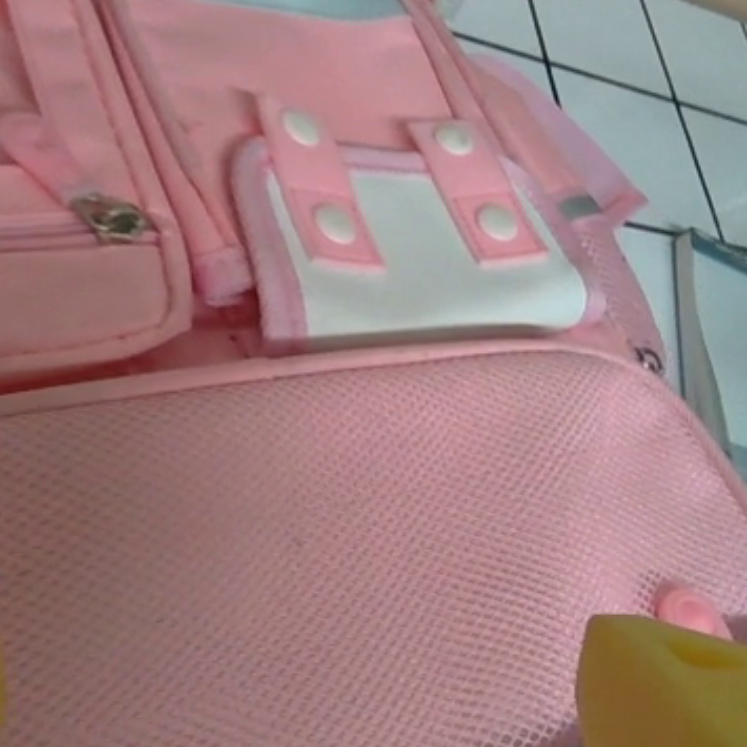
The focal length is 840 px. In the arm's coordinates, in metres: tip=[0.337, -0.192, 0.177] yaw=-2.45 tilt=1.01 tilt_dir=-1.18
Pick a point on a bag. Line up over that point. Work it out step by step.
Bag: at (144, 175)
Spot straight below the gripper: (167, 688)
Gap right in the picture ≈ -0.006 m
Gap up in the picture ≈ 0.114 m
Picture right, in the arm's axes = (cos(yaw), sin(yaw)) = (cos(-2.45), sin(-2.45)) = (-0.770, -0.638)
Picture up, in the arm's axes = (-sin(yaw), cos(yaw)) = (0.638, -0.770)
Move = gap right × picture right + gap up × picture up = -0.006 × (-0.770, -0.638) + 0.114 × (0.638, -0.770) = (0.077, -0.084) m
Target = tip + move = (0.337, -0.192) + (0.077, -0.084) = (0.414, -0.276) m
Distance to move = √(0.077² + (-0.084)²) = 0.114 m
Lined up before moving (within 0.02 m)? 0.114 ≥ 0.02, so no
